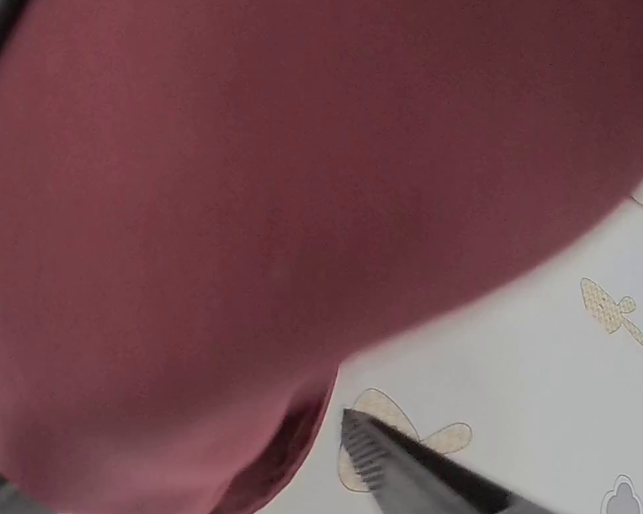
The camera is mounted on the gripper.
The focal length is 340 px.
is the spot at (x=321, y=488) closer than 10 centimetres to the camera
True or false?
false

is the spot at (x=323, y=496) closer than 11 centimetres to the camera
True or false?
false

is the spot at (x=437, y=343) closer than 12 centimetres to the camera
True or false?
false

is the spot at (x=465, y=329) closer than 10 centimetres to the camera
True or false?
false

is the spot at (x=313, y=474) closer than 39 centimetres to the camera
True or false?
true

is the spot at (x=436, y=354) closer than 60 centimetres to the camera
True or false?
true

